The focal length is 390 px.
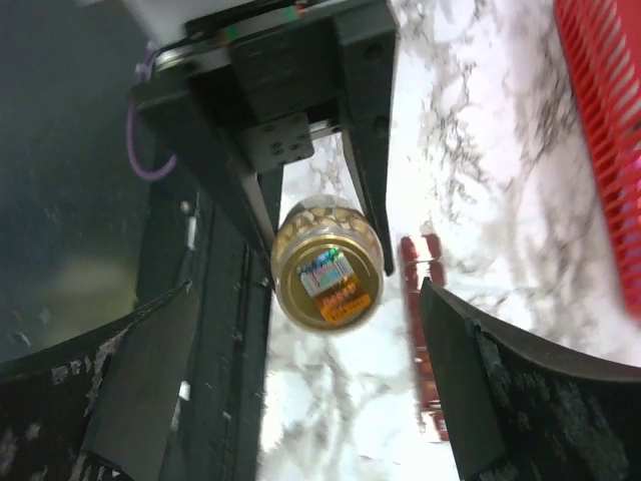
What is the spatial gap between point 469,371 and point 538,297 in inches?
14.00

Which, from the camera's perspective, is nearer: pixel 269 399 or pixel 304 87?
pixel 304 87

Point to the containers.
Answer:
(419,331)

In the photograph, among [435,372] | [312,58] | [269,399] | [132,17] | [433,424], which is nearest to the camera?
[435,372]

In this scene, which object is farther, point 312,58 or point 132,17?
point 132,17

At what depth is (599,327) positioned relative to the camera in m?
0.392

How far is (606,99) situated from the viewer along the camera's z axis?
0.375m

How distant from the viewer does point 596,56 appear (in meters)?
0.383

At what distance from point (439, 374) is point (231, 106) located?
0.136 m

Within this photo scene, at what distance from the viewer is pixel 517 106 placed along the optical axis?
44.8 centimetres

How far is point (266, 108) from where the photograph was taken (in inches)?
6.76

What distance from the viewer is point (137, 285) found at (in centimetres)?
44.8

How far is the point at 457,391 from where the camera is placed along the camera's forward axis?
4.32 inches

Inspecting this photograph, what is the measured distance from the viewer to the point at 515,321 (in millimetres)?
401

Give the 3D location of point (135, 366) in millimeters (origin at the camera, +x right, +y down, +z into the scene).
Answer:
(-48, 32, 100)

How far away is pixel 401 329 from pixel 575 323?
0.175 meters

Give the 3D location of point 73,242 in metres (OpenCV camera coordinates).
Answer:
(-0.300, -0.001, 0.468)

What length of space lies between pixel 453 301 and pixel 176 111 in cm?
11.4
